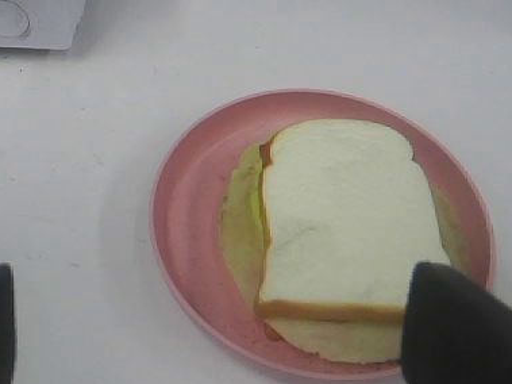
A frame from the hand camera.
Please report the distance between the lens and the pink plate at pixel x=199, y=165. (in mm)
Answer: around 461mm
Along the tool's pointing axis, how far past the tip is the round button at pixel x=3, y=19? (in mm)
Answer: around 398mm
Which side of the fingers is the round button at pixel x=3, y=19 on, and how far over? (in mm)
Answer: left by 146mm
